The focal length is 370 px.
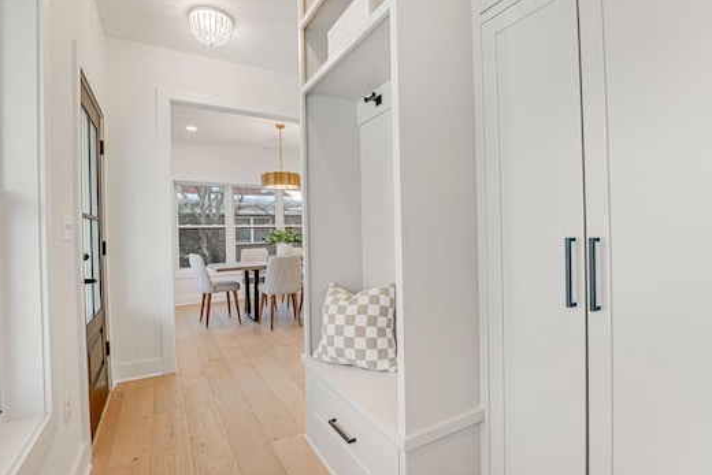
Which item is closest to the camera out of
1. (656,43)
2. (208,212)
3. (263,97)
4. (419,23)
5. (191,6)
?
(656,43)

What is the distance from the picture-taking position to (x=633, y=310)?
0.95 metres

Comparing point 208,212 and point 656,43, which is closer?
point 656,43

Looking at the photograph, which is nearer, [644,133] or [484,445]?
[644,133]

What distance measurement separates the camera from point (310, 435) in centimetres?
196

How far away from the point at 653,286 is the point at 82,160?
8.75 feet

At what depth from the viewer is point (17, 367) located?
1.25 meters

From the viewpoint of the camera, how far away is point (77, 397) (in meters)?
1.70

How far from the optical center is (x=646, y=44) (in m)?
0.90

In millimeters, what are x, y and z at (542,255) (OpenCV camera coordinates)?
(604, 57, 1161)

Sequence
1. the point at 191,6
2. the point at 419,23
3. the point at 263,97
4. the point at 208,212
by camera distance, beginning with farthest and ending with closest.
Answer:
the point at 208,212 > the point at 263,97 > the point at 191,6 > the point at 419,23

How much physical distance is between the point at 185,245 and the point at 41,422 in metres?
5.29

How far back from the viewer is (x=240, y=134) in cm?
565

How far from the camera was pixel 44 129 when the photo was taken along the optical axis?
4.23 feet

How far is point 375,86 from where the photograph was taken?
6.26 feet

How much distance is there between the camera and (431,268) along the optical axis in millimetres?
1280

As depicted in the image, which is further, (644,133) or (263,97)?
(263,97)

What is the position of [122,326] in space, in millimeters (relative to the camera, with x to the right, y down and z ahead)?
(-1761, 674, 2902)

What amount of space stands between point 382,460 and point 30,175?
61.0 inches

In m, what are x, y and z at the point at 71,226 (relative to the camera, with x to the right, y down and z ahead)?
(-1.21, -0.05, 1.64)

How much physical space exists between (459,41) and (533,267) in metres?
0.86

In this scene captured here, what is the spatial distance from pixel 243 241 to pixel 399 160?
5.83 m

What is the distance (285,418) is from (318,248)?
1062 mm
